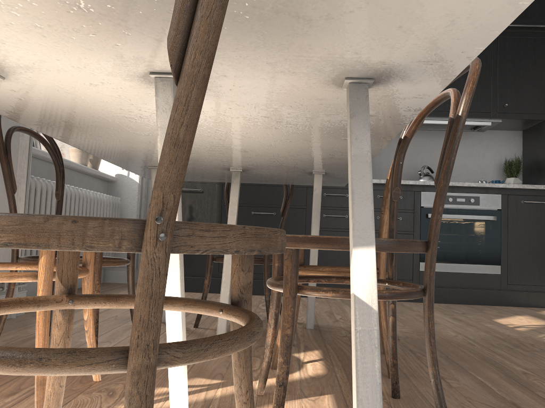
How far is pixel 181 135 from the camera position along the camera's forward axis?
1.26 ft

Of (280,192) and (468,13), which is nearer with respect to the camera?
(468,13)

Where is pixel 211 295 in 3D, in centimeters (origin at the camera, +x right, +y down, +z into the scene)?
(-46, 67, 360)

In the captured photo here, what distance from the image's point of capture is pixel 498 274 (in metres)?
3.66

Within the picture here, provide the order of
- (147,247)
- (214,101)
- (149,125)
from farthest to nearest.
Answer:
(149,125), (214,101), (147,247)

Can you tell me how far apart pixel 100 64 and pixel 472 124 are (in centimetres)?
372

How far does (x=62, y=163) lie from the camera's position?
2027 mm

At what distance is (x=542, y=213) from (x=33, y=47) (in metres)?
3.83

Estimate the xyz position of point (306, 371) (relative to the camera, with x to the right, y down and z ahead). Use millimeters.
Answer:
(116, 551, 1593)

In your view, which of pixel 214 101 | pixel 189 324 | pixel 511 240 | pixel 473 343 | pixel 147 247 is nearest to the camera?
pixel 147 247

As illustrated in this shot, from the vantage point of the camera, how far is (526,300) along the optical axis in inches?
143

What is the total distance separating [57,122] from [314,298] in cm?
143

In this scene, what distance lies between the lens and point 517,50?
3.98 m

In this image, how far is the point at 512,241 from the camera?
12.0ft

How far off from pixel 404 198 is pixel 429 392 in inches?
97.1

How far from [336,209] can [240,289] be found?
310 centimetres

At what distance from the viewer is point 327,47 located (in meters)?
0.76

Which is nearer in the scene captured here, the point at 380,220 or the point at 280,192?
the point at 380,220

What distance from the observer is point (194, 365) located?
63.4 inches

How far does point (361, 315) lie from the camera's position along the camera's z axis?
0.71 m

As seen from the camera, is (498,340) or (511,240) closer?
(498,340)

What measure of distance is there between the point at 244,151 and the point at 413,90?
83 centimetres

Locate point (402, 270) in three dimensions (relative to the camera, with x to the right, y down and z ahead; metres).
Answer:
(1.01, 0.49, 3.69)
